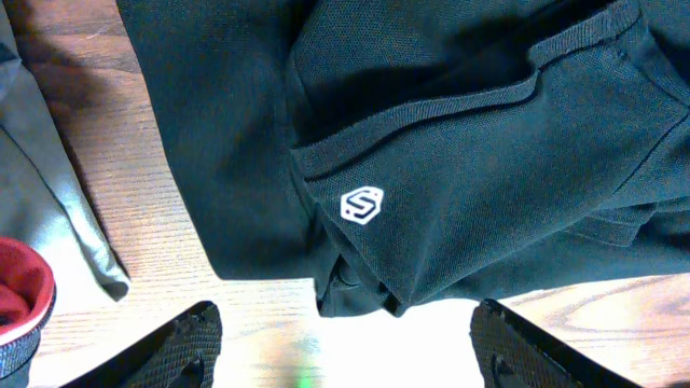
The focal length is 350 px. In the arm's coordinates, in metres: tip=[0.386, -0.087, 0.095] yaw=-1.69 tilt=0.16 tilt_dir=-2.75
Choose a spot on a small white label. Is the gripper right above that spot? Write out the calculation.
Small white label: pixel (360, 203)
Spot straight below the gripper: (334, 192)
Offset right in the picture ≈ 0.011 m
Offset up in the picture ≈ -0.006 m
Picture right, in the arm's axes = (cos(yaw), sin(yaw)) = (cos(-1.69), sin(-1.69)) = (-0.119, -0.993)
Picture up, in the arm's axes = (-sin(yaw), cos(yaw)) = (0.993, -0.119)
Move = offset right · picture right + offset up · picture up = 0.011 · (-0.119, -0.993) + (-0.006) · (0.993, -0.119) = (-0.007, -0.010) m
New position = tip + move = (0.386, -0.087) + (-0.007, -0.010) = (0.379, -0.097) m
Length of the move = √((-0.007)² + (-0.010)²) = 0.012 m
Lined up (within 0.02 m)? 0.012 < 0.02, so yes
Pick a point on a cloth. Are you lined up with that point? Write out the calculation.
Cloth: pixel (427, 151)
Spot straight below the gripper: (334, 192)
Offset right in the picture ≈ 0.039 m
Offset up in the picture ≈ 0.015 m
Picture right, in the arm's axes = (cos(yaw), sin(yaw)) = (cos(-1.69), sin(-1.69)) = (-0.119, -0.993)
Picture up, in the arm's axes = (-sin(yaw), cos(yaw)) = (0.993, -0.119)
Move = offset right · picture right + offset up · picture up = 0.039 · (-0.119, -0.993) + 0.015 · (0.993, -0.119) = (0.010, -0.041) m
New position = tip + move = (0.386, -0.087) + (0.010, -0.041) = (0.396, -0.128) m
Length of the move = √(0.010² + (-0.041)²) = 0.042 m
Lined up (within 0.02 m)? 0.042 ≥ 0.02, so no
